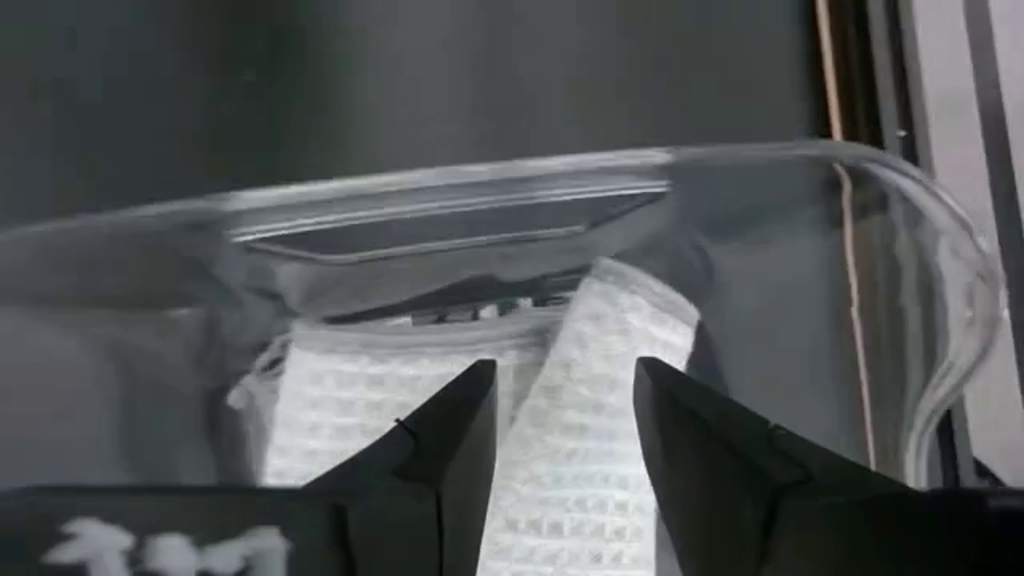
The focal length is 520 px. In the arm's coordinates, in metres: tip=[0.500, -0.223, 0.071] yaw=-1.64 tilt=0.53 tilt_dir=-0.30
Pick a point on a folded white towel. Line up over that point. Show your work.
Folded white towel: at (596, 399)
Going straight down, the gripper lands at: (540, 376)
Error right in the picture: about 0.014 m
Error up in the picture: about -0.006 m
Picture right, in the arm's axes = (cos(yaw), sin(yaw)) = (cos(-1.64), sin(-1.64)) = (-0.069, -0.998)
Picture up, in the arm's axes = (-sin(yaw), cos(yaw)) = (0.998, -0.069)
Move = error right * picture right + error up * picture up = 0.014 * (-0.069, -0.998) + (-0.006) * (0.998, -0.069) = (-0.007, -0.014) m
Target = tip + move = (0.500, -0.223) + (-0.007, -0.014) = (0.493, -0.237) m
Length of the move = sqrt((-0.007)^2 + (-0.014)^2) = 0.016 m
Lined up before moving (within 0.02 m)? 0.016 < 0.02, so yes
